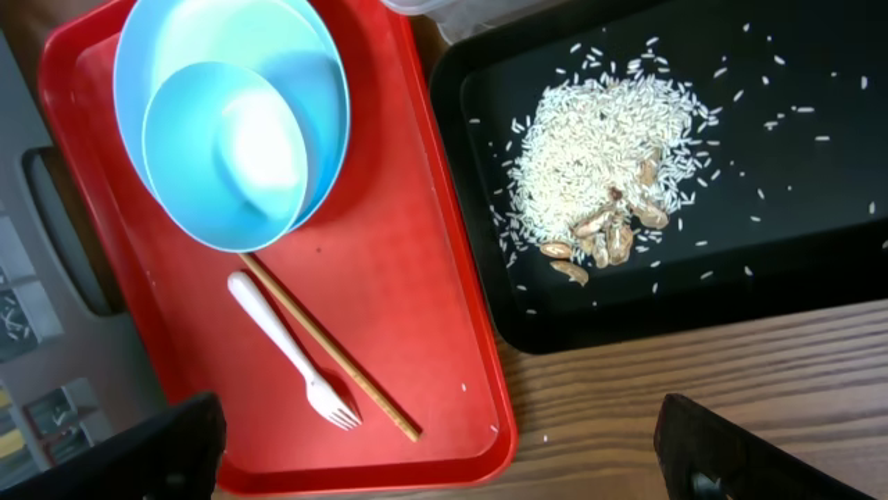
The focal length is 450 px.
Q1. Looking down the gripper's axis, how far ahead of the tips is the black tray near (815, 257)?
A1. Roughly 16.4 cm.

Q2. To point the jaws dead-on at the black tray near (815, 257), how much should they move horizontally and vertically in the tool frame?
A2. Right by 21.7 cm, down by 4.1 cm.

